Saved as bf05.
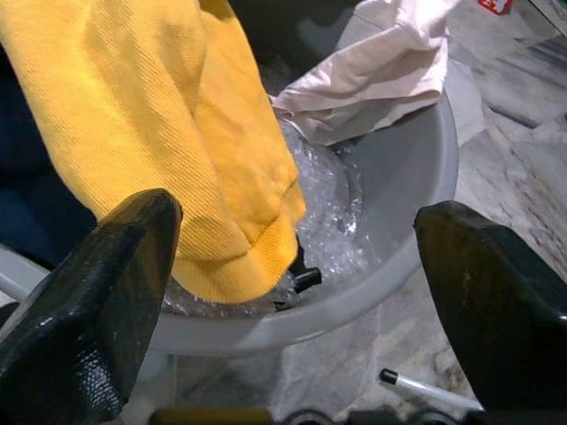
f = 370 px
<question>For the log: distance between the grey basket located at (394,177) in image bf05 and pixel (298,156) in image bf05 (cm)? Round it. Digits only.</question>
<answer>8</answer>
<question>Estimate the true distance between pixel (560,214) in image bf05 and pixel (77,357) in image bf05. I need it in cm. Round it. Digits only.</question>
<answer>146</answer>
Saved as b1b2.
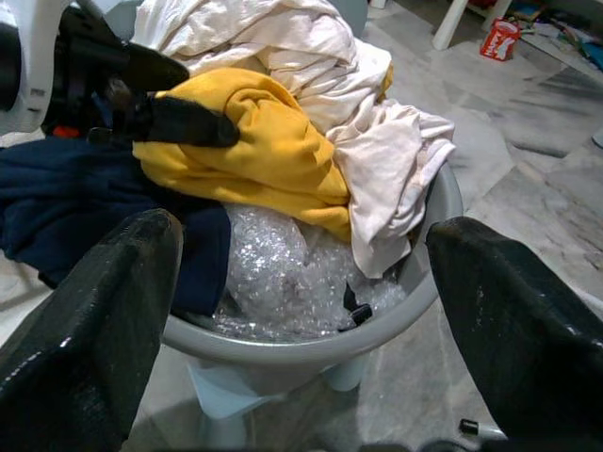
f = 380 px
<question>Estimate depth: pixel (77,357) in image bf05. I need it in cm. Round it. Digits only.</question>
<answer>6</answer>
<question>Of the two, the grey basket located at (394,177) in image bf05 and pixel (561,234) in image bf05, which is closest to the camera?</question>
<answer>grey basket located at (394,177) in image bf05</answer>
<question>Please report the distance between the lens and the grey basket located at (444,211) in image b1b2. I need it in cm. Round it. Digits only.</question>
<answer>34</answer>
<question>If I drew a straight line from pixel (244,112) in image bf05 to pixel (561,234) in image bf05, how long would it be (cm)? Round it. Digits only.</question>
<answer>131</answer>
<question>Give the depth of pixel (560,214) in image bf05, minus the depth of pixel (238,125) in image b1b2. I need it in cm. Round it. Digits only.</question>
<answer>92</answer>
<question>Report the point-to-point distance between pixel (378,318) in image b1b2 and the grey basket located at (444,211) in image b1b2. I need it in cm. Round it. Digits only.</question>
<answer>13</answer>
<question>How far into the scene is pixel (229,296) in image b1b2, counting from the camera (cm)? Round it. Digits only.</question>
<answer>26</answer>
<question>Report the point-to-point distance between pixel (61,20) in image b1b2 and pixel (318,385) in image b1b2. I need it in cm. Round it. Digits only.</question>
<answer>80</answer>
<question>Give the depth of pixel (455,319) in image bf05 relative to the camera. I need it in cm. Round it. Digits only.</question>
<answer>8</answer>
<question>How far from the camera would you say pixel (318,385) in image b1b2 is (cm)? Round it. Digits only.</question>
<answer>82</answer>
